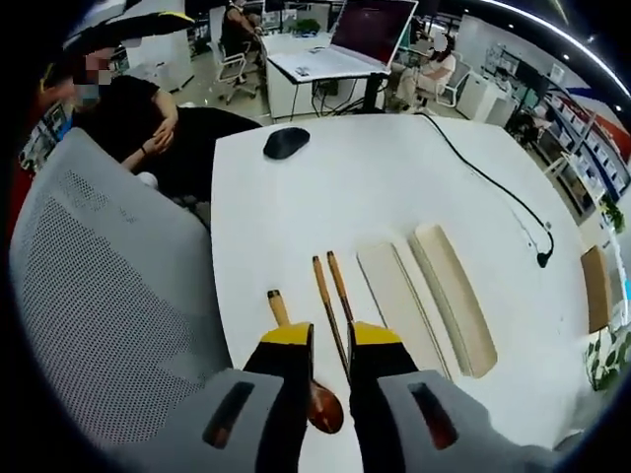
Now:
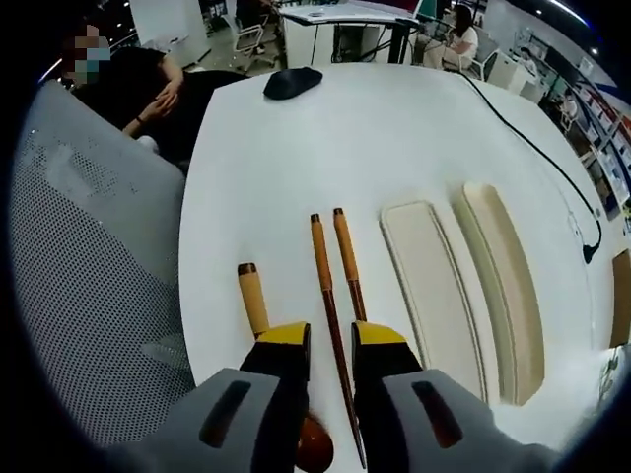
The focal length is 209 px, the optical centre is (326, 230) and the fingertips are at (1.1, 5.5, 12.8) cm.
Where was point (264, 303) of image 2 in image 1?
[288, 318]
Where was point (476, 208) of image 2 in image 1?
[424, 243]
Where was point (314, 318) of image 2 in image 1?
[318, 326]
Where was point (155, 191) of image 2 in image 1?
[176, 233]
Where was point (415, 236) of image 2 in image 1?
[381, 266]
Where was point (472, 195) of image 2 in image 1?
[422, 234]
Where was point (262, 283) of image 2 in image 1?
[284, 303]
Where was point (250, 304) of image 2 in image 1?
[279, 319]
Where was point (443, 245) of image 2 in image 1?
[401, 271]
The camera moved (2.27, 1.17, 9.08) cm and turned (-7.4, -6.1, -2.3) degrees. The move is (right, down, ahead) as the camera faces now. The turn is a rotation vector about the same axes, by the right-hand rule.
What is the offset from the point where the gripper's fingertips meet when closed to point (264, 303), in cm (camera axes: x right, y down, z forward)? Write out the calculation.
In image 1: (288, 318)
Lens distortion: small
With the camera's turn undone = (288, 318) rotated by (7.4, 6.1, 2.3) degrees = (309, 286)
Shift in x = 309 - 264 = 45 px
Pixels from centre = 309 - 326 = -17 px
Depth = (focal length × move right - pixels from centre × move ahead) / shift = (209 × 2.27 - (-17) × 9.08) / 45 = (474.43 - (-154.36)) / 45 = 628.79 / 45 = 14.0 cm
Right of the camera ≈ -4.5 cm
Down from the camera ≈ 5.3 cm
Offset = (right, down, depth) - fingertips = (-4.5, 5.3, 14.0) - (1.1, 5.5, 12.8) = (-5.6, -0.2, 1.2) cm
If I closed now, would that point be between the fingertips? no
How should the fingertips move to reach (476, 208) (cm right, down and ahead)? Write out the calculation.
In image 1: (424, 243)
Lens distortion: too large to triangulate
Estimated depth ≈ 16.6 cm
Right of the camera ≈ 14.8 cm
Down from the camera ≈ -2.2 cm
Offset = (right, down, depth) - fingertips = (14.8, -2.2, 16.6) - (1.1, 5.5, 12.8) = (13.7, -7.7, 3.8) cm
If I closed now, would that point be between the fingertips? no
